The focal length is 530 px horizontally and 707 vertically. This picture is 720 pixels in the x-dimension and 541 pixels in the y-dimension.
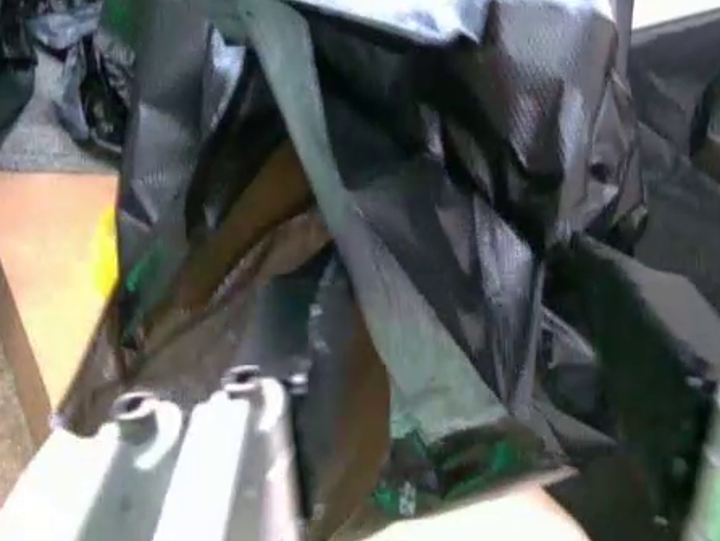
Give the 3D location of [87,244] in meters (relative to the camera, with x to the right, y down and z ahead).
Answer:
(-0.306, -0.022, 0.624)

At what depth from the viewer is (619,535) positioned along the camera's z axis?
39.7 centimetres

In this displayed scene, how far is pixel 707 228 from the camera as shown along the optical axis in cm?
34.6

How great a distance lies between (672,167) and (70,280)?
575mm

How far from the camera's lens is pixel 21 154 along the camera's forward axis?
0.763m

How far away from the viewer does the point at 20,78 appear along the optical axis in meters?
0.832

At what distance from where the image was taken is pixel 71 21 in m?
0.955

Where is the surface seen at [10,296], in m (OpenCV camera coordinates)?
(-0.338, 0.019, 0.541)

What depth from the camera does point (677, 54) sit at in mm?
334

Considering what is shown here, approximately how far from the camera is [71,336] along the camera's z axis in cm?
53.6

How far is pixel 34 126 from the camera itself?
32.05 inches

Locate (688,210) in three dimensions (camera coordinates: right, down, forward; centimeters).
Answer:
(23.4, -3.2, 35.1)

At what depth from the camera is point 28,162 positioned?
29.88 inches
